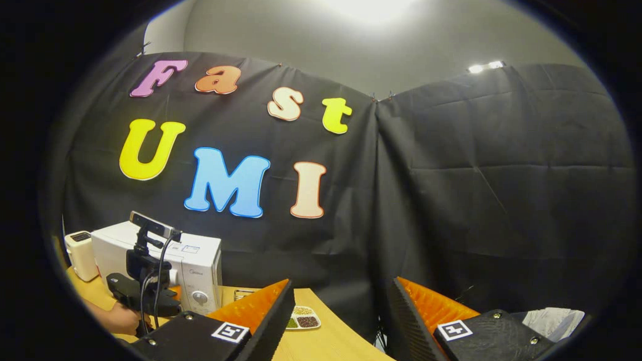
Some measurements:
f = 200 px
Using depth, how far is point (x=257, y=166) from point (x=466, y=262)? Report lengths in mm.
About 969 millimetres.
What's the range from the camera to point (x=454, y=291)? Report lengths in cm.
Close to 52.6 centimetres.
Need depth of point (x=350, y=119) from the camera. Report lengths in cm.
I'd say 113.9 centimetres.
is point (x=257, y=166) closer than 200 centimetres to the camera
Yes.
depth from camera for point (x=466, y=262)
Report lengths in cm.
52.4 centimetres or so.
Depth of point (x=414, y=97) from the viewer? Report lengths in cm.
Looks like 97.2 centimetres.
